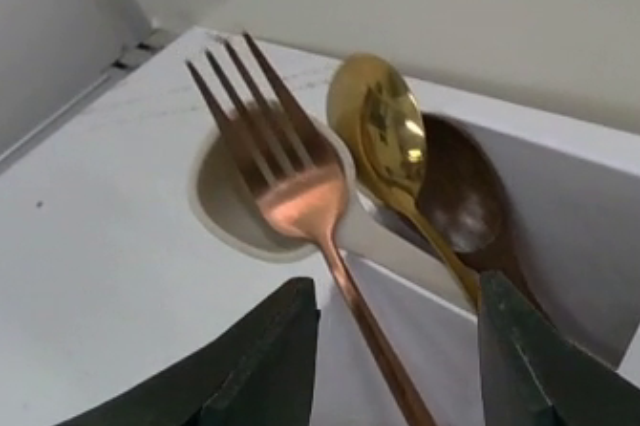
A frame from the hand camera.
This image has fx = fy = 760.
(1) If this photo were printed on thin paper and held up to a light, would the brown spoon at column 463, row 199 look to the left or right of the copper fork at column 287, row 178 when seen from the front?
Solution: right
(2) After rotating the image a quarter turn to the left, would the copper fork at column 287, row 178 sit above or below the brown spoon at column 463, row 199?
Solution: below
